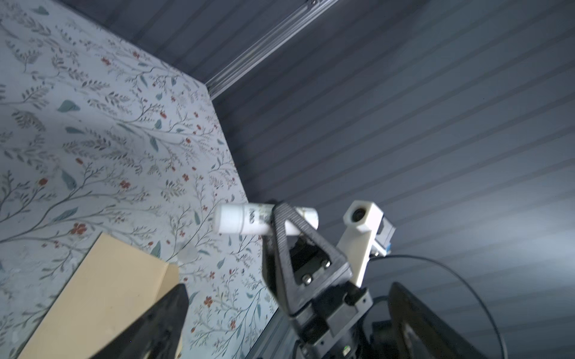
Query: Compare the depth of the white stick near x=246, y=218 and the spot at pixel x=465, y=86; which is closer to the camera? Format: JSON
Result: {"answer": "white stick near x=246, y=218"}
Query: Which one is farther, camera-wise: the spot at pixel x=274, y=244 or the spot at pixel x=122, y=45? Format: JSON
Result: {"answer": "spot at pixel x=122, y=45"}
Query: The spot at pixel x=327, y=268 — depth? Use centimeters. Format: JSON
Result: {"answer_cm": 16.9}
